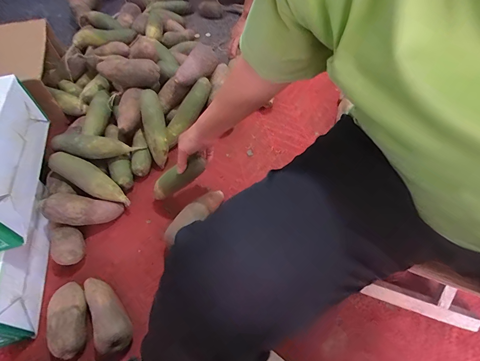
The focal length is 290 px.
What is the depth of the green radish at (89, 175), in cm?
69.6
